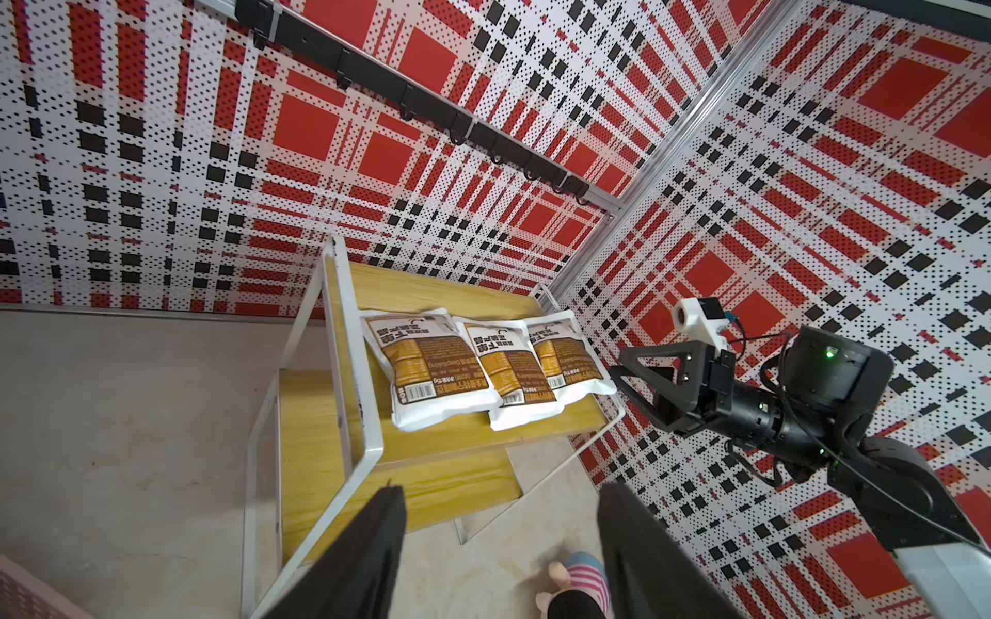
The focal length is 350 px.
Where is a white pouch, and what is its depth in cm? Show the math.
Pixel: (442, 385)
Opposite edges: (385, 373), (469, 345)
Span in pixels = sqrt((469 - 385)^2 + (373 - 345)^2) = 89 px
True span ≈ 7.3 cm
Depth = focal length * true span / span in pixels = 350 * 7.3 / 89 = 28.7 cm
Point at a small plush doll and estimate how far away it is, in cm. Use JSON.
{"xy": [579, 600], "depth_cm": 51.0}
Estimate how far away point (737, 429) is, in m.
0.335
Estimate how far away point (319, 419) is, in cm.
40.0
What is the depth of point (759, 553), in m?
0.630
